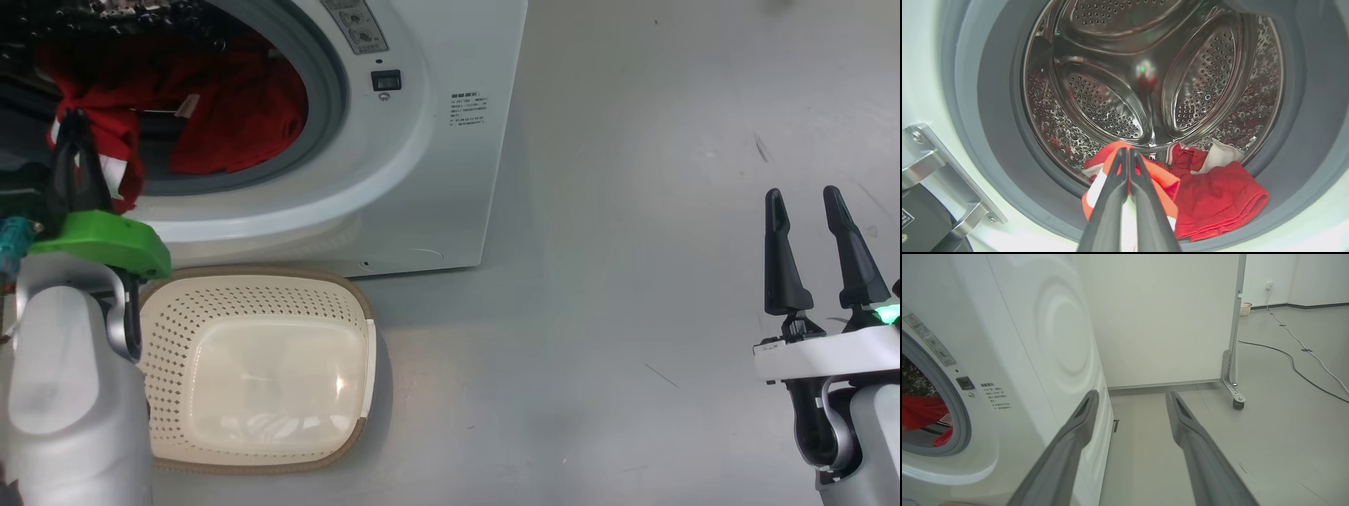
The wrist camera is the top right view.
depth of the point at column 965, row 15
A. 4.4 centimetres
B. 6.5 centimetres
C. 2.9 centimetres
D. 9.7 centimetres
D
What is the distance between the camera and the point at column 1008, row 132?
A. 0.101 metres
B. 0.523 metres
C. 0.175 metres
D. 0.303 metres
C
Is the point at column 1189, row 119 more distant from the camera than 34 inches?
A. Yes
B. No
B
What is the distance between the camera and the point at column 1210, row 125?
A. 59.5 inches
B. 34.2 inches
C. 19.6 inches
C
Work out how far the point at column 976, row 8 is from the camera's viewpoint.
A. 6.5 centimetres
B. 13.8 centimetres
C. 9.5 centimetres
C
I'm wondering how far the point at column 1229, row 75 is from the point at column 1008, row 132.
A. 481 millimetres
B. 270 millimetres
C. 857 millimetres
A
